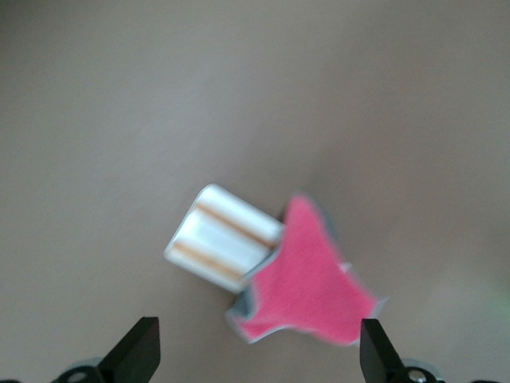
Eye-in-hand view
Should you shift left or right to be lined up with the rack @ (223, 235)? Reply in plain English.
With respect to the fingers, the rack @ (223, 235) is located on the left.
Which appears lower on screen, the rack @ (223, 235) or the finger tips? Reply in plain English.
In the picture, the finger tips appear lower than the rack @ (223, 235).
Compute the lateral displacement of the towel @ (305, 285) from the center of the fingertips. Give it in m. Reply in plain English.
Seen from the wrist camera, the towel @ (305, 285) is offset from the fingertips by 0.036 metres to the right.
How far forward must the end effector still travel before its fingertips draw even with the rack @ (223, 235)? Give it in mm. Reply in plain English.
Looking down the gripper's axis, the fingertips are behind the rack @ (223, 235) by 287 millimetres.
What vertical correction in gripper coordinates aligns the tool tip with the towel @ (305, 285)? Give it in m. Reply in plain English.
The up/down move of the end effector in its own frame that lines it up with the towel @ (305, 285) is 0.060 metres down.
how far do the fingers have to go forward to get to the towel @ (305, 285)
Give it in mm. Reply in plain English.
The approach-axis offset between the TCP and the towel @ (305, 285) is 224 millimetres.
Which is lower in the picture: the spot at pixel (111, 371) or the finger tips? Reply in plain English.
In the picture, the spot at pixel (111, 371) appears lower than the finger tips.
